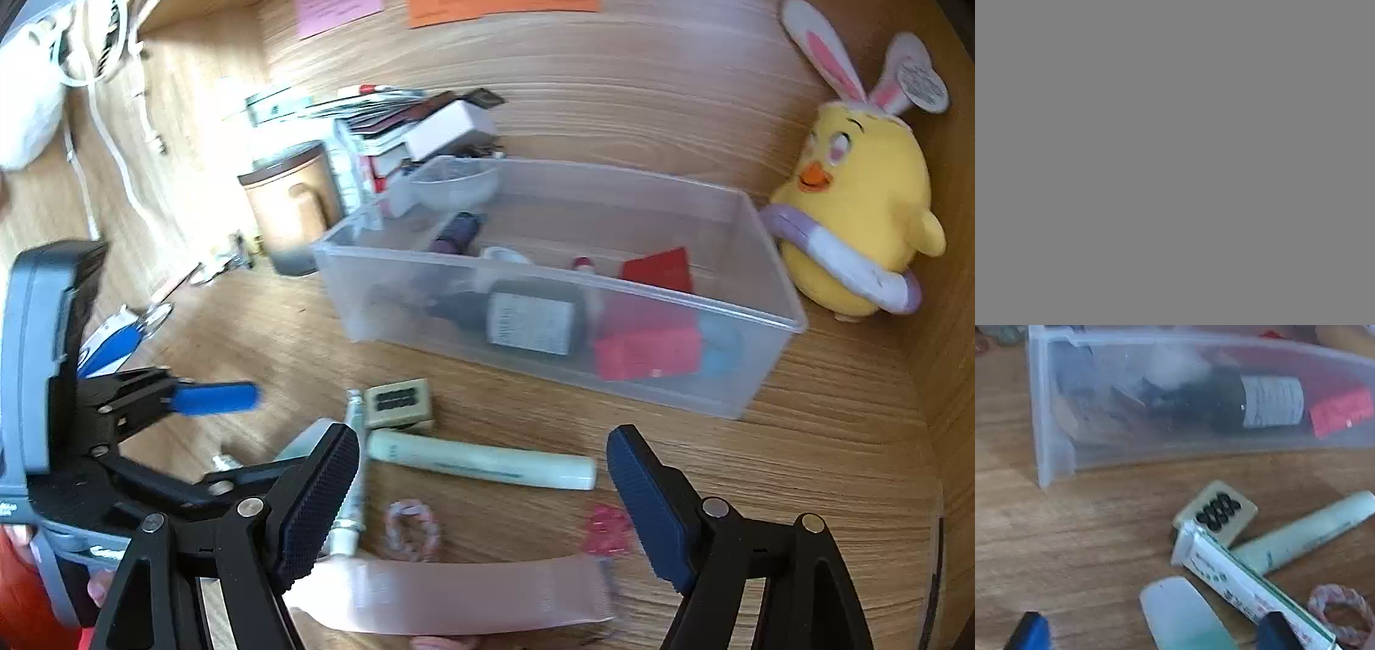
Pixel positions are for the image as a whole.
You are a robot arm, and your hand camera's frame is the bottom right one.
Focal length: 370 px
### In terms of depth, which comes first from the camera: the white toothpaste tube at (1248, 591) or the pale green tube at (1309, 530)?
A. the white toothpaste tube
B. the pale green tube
A. the white toothpaste tube

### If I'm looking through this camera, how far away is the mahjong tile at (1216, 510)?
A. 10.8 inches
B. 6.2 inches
B. 6.2 inches

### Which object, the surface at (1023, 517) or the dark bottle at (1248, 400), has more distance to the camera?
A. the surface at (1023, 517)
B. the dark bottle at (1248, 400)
B. the dark bottle at (1248, 400)

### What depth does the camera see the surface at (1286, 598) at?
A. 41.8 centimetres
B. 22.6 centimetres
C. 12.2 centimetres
C. 12.2 centimetres

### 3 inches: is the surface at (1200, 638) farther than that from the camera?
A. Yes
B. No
A. Yes

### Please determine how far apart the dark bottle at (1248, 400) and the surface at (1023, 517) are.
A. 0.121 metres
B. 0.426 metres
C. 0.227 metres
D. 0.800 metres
A. 0.121 metres

